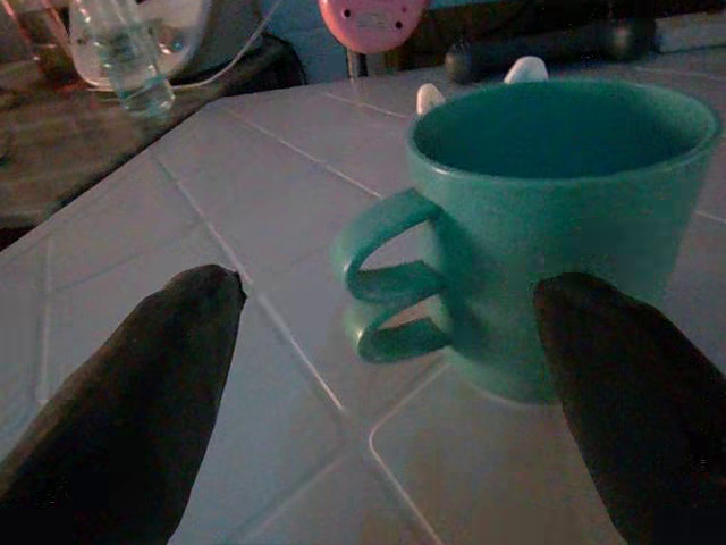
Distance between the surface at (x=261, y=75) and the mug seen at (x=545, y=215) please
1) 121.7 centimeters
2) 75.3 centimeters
2) 75.3 centimeters
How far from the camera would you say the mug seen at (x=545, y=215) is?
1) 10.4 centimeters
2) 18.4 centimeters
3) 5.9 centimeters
1) 10.4 centimeters
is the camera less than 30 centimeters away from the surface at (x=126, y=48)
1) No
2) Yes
1) No
